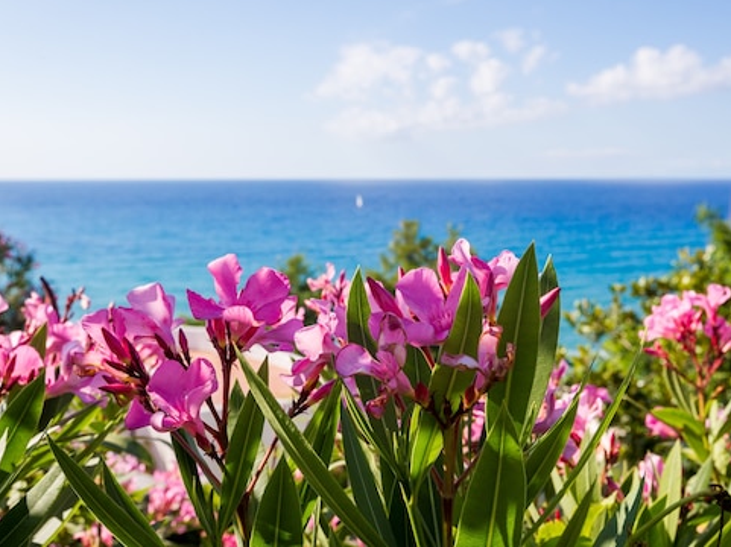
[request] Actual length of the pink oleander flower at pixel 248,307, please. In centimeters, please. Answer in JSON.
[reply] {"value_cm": 5.5}
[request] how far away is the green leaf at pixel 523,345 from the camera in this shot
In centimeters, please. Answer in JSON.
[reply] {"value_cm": 46.2}
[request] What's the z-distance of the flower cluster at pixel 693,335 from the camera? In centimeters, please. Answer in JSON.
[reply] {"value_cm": 81.6}
